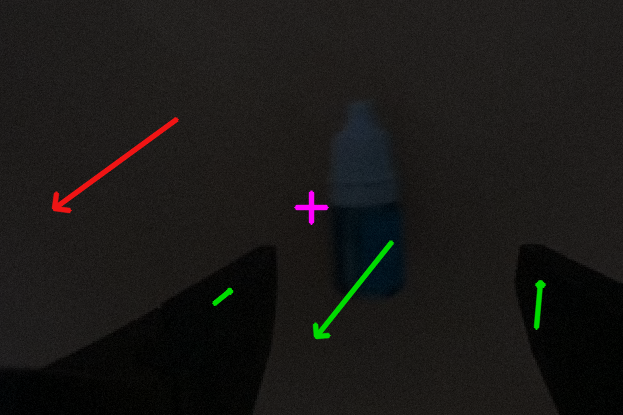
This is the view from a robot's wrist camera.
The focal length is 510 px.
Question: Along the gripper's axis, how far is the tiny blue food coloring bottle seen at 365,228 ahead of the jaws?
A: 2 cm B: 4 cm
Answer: A

